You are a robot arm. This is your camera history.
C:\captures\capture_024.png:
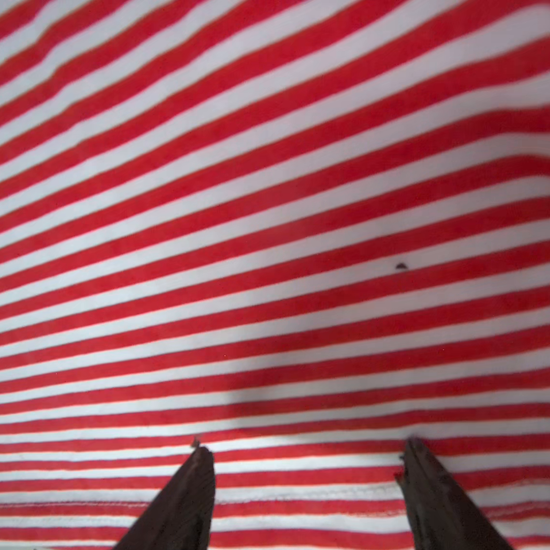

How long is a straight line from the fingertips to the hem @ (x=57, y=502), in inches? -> About 5.5 in.
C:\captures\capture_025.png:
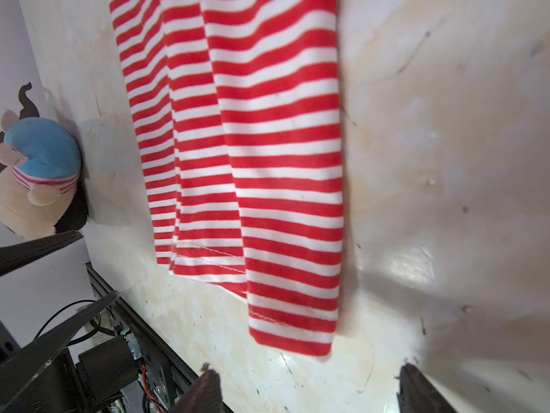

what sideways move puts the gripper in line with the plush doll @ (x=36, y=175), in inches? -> Around 14.0 in to the left.
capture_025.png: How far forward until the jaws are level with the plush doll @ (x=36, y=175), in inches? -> Approx. 10.8 in.
